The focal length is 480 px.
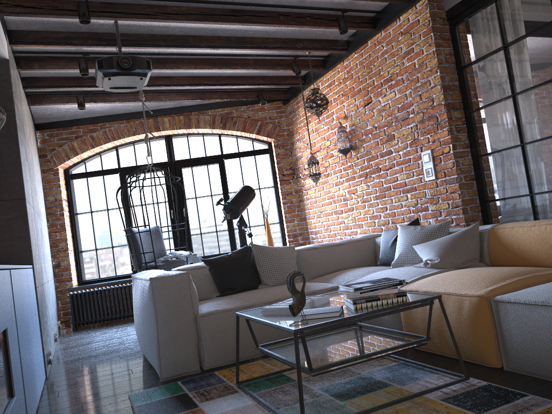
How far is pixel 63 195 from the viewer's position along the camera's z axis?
641 cm

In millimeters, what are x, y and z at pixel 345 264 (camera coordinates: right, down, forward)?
(626, 487, 4286)

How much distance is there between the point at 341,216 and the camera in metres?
5.63

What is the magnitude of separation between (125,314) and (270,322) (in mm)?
4416

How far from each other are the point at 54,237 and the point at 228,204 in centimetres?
250

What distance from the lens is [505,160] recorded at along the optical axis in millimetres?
3688

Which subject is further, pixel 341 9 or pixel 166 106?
pixel 166 106

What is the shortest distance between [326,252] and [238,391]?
196 centimetres

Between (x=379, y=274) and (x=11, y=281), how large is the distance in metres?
2.32

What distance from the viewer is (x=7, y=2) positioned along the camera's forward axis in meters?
3.35

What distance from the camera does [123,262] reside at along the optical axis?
1664 inches

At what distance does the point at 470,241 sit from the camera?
3.23 meters

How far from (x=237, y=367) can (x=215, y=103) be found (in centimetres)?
464

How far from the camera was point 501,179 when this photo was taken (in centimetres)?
374

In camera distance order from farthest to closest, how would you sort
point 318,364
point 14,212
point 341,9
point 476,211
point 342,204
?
point 342,204
point 341,9
point 476,211
point 14,212
point 318,364

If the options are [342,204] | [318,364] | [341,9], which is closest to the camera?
[318,364]

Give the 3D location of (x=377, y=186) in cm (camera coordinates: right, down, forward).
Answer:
(104, -24, 490)

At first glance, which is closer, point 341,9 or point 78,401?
point 78,401

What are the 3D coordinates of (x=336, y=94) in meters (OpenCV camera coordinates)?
(0.68, -1.31, 5.43)

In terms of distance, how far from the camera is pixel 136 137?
21.4ft

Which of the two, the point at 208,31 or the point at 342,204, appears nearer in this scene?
the point at 208,31

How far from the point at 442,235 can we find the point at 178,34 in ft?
9.47

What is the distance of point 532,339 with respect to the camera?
2078 millimetres
